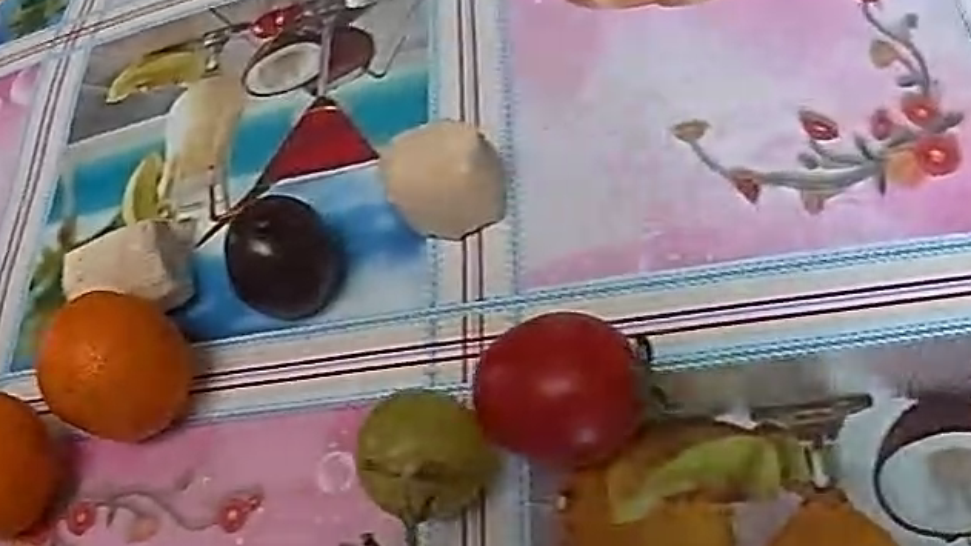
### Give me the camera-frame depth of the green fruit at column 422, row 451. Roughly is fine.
The green fruit at column 422, row 451 sits about 17 cm away.

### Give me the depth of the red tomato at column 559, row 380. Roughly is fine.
The red tomato at column 559, row 380 sits about 17 cm away.

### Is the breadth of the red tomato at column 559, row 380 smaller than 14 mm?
Nope.

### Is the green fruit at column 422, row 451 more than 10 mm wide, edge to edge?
Yep.

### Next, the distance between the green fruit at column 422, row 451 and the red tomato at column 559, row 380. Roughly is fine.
Close to 3 cm.

